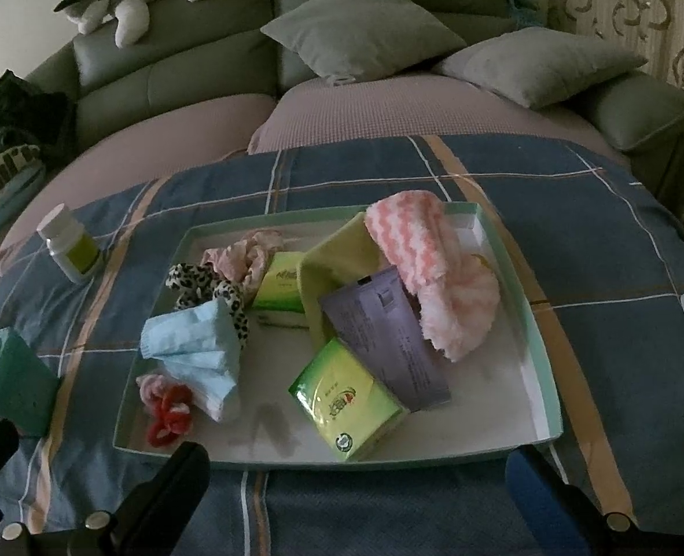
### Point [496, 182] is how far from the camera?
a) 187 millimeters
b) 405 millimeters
b)

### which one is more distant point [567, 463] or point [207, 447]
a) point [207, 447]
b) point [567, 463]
a)

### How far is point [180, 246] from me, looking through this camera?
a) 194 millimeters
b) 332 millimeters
b)

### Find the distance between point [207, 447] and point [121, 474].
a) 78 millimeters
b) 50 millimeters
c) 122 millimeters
a)

